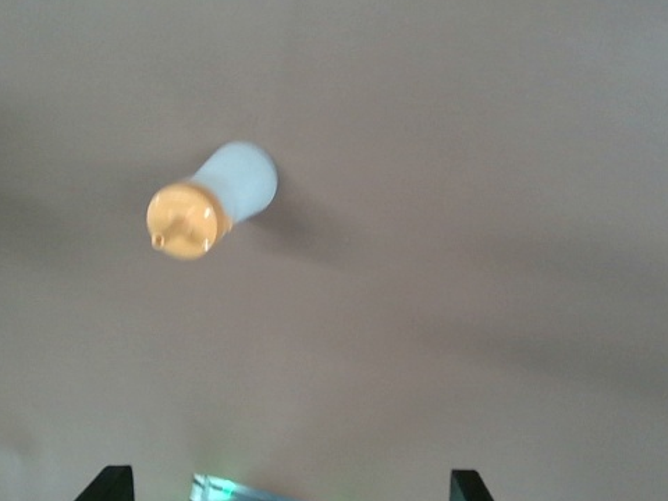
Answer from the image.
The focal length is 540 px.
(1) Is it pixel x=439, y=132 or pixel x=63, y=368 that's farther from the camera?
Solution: Pixel x=63, y=368
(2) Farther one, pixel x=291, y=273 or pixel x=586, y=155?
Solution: Pixel x=291, y=273
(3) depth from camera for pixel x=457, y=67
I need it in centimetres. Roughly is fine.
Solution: 48 cm
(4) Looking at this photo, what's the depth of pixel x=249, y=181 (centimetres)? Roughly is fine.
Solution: 46 cm
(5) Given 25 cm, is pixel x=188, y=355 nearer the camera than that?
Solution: No
